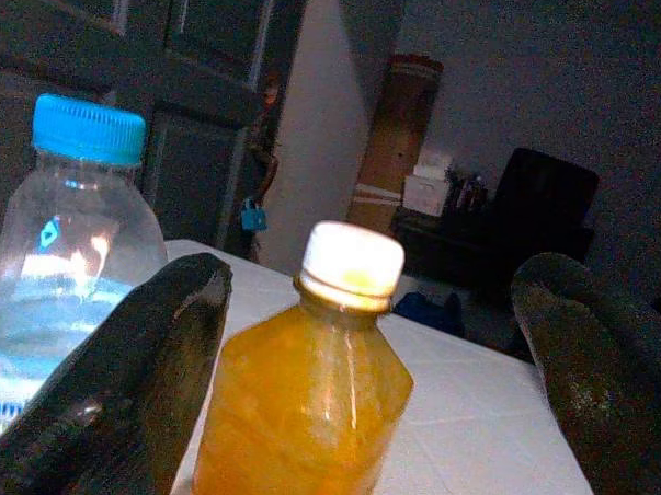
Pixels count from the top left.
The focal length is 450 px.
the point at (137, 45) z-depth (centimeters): 61.0
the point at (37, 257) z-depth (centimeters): 12.8
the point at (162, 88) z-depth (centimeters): 67.4
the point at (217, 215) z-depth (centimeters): 88.3
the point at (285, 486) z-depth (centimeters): 11.7
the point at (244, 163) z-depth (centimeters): 89.1
